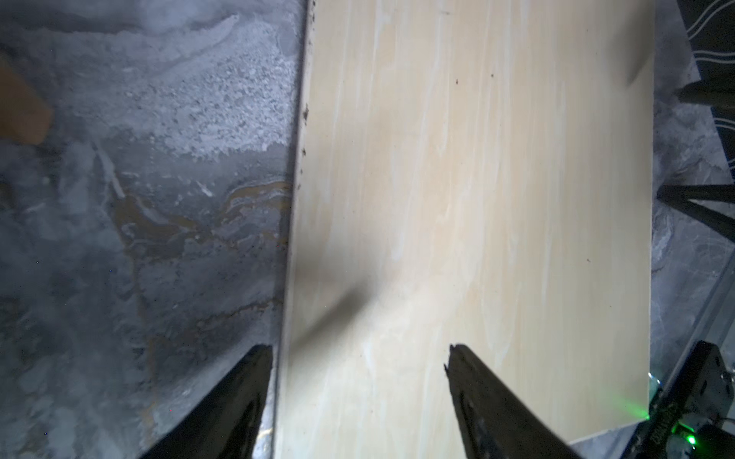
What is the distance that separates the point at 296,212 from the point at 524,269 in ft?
0.491

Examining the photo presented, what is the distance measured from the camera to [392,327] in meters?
0.137

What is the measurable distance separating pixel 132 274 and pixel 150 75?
0.075 metres

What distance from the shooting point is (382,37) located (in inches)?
5.37

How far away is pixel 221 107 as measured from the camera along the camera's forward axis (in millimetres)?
113

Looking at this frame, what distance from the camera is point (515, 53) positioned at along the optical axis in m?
0.169

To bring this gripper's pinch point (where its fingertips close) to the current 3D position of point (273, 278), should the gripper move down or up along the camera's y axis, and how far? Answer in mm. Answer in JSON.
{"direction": "up", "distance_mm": 24}

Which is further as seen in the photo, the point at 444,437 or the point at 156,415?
the point at 444,437

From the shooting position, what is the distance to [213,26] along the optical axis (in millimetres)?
113

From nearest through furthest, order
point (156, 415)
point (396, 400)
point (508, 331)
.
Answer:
point (156, 415) < point (396, 400) < point (508, 331)

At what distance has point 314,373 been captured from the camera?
0.408 ft

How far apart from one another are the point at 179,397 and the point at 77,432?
3.2 centimetres

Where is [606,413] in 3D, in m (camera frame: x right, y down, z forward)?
(0.189, 0.142, 0.199)

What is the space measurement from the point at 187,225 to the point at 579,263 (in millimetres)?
248

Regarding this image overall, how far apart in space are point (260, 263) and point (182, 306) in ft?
0.110

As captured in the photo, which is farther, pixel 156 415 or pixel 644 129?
pixel 644 129

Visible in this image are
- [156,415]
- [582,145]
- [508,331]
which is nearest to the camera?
[156,415]

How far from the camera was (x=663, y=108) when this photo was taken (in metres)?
0.240

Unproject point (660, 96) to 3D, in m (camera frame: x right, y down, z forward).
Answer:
(0.277, -0.104, 0.238)

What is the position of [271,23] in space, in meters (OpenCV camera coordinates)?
(-0.042, -0.085, 0.120)

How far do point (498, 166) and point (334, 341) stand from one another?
13.8 centimetres

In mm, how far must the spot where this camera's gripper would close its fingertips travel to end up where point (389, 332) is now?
45

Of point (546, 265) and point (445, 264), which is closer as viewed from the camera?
point (445, 264)

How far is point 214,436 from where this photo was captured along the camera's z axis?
63mm

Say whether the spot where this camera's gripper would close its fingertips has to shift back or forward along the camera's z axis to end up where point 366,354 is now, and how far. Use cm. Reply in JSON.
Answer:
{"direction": "forward", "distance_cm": 3.8}

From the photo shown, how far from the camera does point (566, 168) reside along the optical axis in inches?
7.32

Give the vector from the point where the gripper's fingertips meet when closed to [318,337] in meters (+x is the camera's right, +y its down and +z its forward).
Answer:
(-0.022, 0.004, 0.030)
